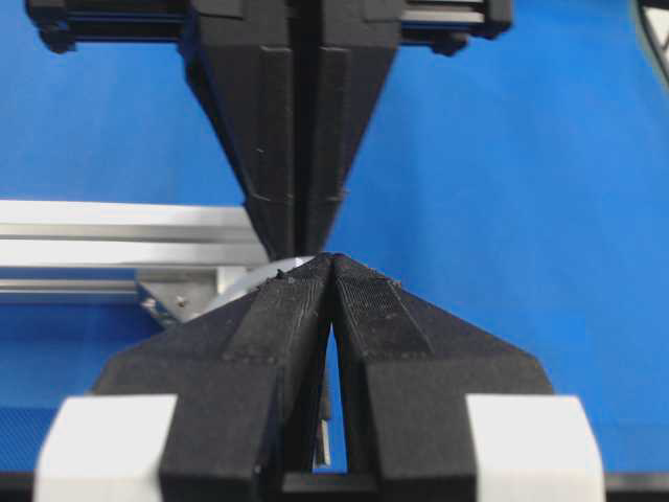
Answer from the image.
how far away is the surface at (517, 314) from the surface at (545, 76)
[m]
Looks like 0.174 m.
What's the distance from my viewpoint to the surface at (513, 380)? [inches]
That's 2.8 in.
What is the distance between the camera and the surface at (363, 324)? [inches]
It's about 3.7 in away.
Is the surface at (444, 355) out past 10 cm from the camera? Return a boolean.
false
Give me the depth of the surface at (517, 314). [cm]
Close to 29.6 cm.
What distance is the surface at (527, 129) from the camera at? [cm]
Roughly 36.9 cm from the viewpoint.
